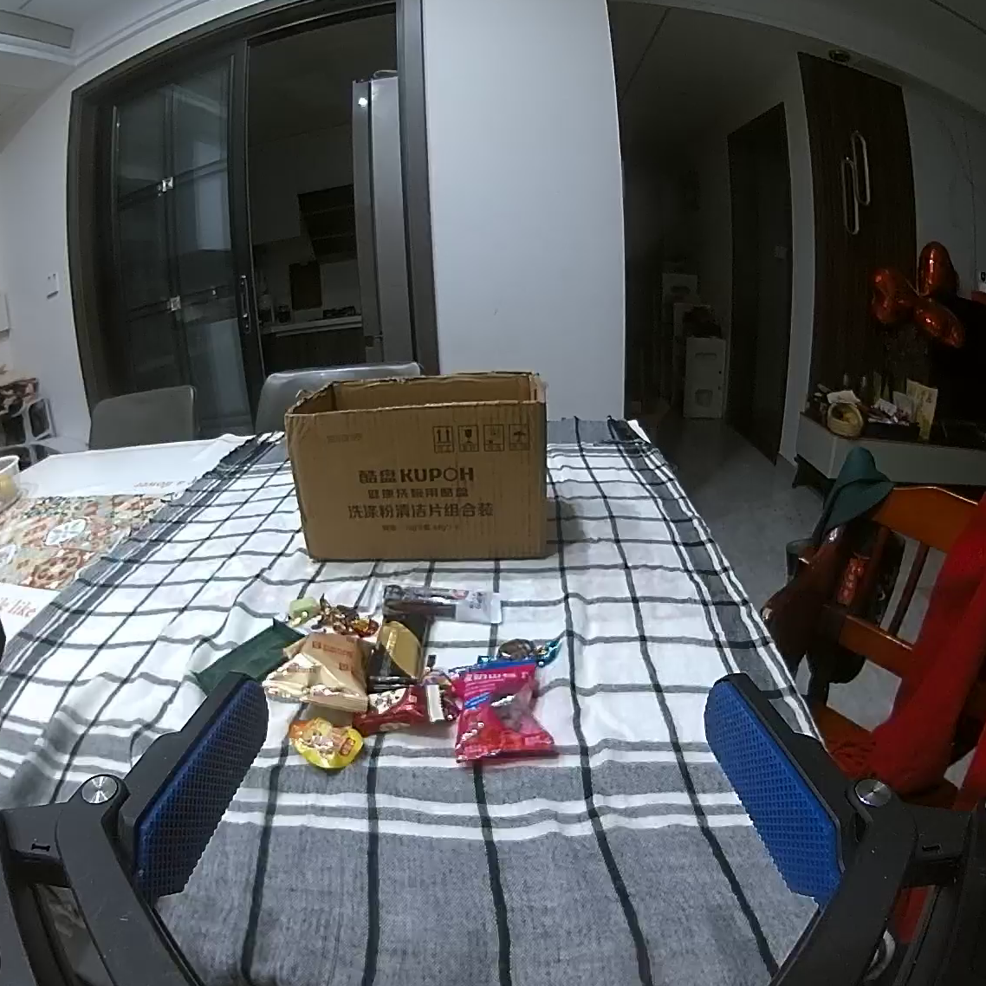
Turning the photo upside down by flipping it top to bottom, on which side would the small orange packet near [326, 740] appear, left or right? Answer: left
A curtain drawn across the picture starting from the right side would cover which first, the pink-red packet near [502, 710] or the beige packet near [324, 668]? Answer: the pink-red packet
Suppose a robot labels objects in order along a horizontal pass, and the beige packet near [324, 668] gets a later label than the pink-red packet near [502, 710]. Did it start at the left or right? Answer: right
